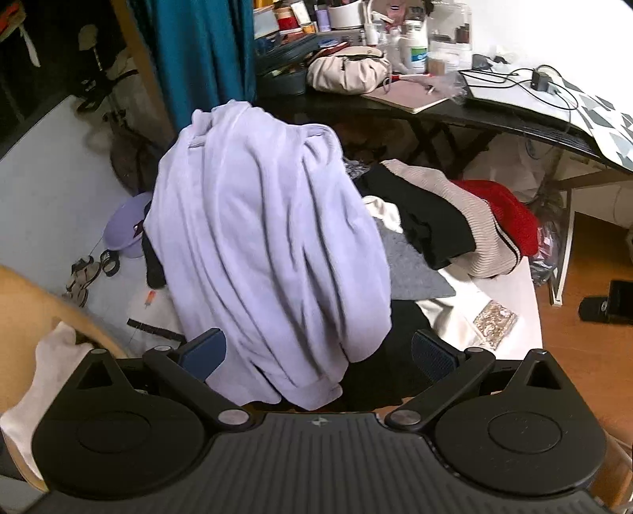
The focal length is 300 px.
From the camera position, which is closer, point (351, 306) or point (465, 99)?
point (351, 306)

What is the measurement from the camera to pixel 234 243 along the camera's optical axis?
38.4 centimetres

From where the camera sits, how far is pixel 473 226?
1.412ft

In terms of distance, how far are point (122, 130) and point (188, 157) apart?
1376 millimetres

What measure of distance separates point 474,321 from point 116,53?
2206 millimetres

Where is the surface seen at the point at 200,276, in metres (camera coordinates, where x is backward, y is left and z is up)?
(-0.400, 0.171, -0.027)

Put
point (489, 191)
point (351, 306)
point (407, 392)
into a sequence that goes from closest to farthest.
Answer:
point (351, 306) < point (407, 392) < point (489, 191)

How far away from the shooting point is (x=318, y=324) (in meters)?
0.370

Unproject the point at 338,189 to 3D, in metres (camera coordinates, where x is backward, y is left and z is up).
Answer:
(-0.380, -0.028, 0.093)

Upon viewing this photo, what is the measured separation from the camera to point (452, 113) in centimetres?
57.0

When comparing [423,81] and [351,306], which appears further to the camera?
[423,81]

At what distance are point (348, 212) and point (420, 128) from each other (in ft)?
1.671

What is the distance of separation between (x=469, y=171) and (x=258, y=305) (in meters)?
0.912

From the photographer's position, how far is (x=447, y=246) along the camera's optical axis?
0.422m

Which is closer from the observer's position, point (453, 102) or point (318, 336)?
point (318, 336)

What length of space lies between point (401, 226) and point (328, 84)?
478 millimetres

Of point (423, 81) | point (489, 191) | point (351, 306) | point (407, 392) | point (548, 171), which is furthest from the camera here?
point (548, 171)

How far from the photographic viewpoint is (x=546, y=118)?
0.474 m

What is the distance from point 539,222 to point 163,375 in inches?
47.55

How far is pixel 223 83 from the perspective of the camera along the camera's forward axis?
0.629m

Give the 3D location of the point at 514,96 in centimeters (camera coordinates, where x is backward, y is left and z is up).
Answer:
(-52.4, -49.6, 41.0)

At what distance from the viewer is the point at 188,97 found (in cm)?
62.2

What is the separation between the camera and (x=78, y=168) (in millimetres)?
1410
